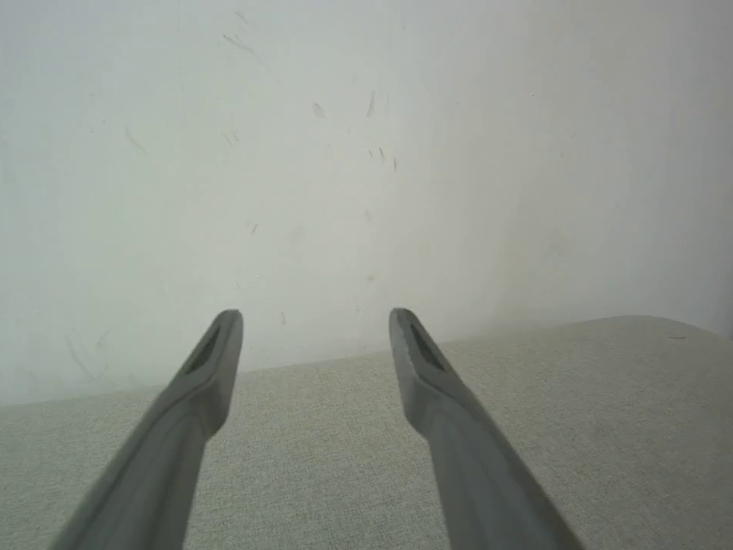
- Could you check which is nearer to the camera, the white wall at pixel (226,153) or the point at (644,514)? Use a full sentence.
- Of the white wall at pixel (226,153) and the point at (644,514), the lower depth value goes to the point at (644,514).
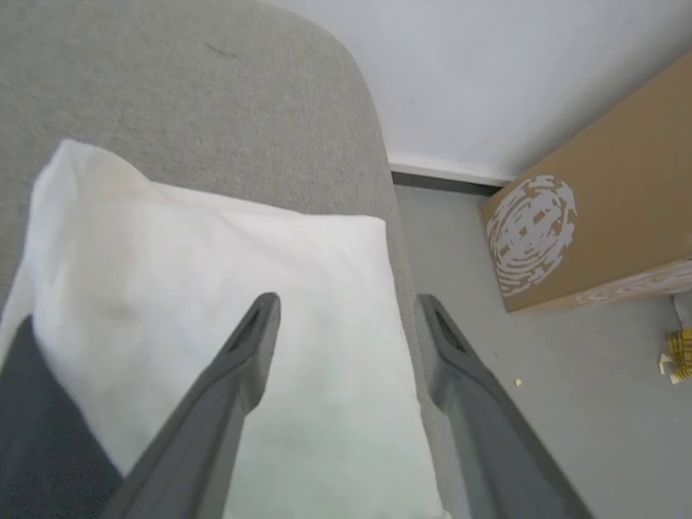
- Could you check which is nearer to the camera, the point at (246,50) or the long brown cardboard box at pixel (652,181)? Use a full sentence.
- Of the point at (246,50) and the long brown cardboard box at pixel (652,181), the lower depth value goes to the point at (246,50).
